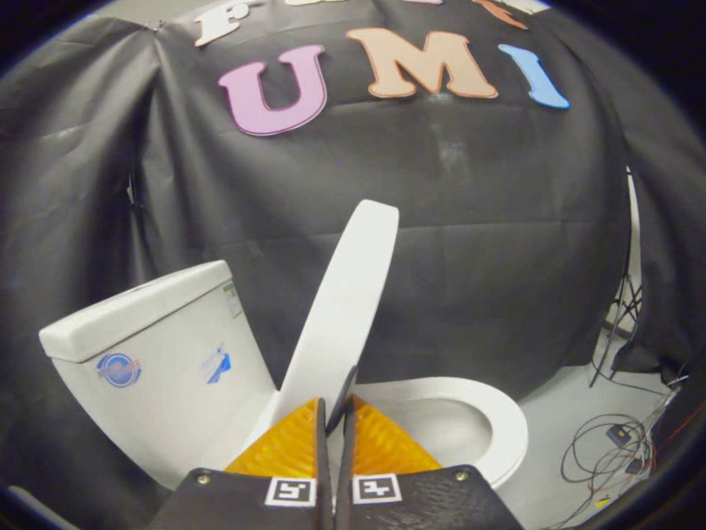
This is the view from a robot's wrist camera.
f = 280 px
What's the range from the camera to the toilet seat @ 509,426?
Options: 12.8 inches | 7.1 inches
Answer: 12.8 inches
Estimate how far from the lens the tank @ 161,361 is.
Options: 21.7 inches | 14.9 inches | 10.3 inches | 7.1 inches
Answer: 10.3 inches
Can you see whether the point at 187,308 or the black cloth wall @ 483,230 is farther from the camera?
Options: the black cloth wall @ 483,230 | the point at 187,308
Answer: the black cloth wall @ 483,230
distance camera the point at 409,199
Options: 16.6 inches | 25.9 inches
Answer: 25.9 inches
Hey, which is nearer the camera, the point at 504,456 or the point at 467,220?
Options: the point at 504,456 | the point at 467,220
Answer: the point at 504,456
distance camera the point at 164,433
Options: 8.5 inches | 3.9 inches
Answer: 8.5 inches
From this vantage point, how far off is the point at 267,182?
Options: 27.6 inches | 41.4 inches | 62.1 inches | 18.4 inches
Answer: 27.6 inches
